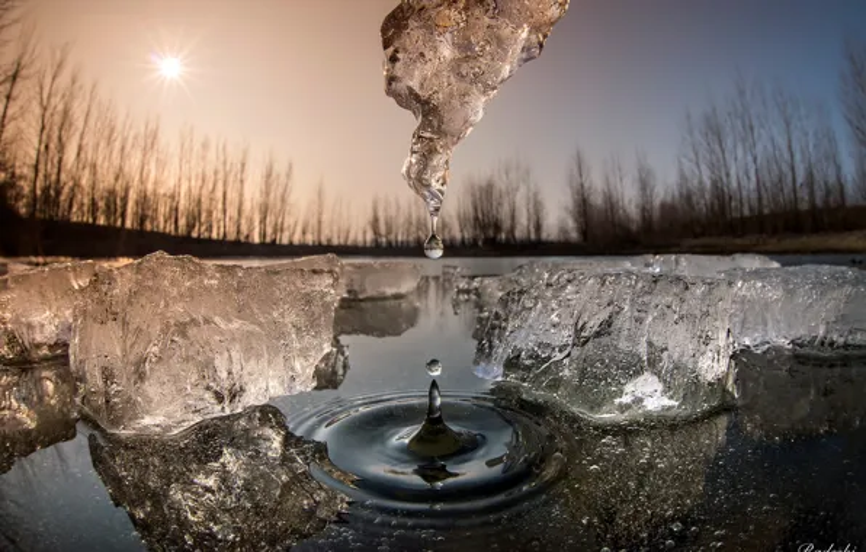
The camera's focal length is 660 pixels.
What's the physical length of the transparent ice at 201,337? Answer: It's 78 mm long.
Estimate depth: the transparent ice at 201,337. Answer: Close to 189 mm.
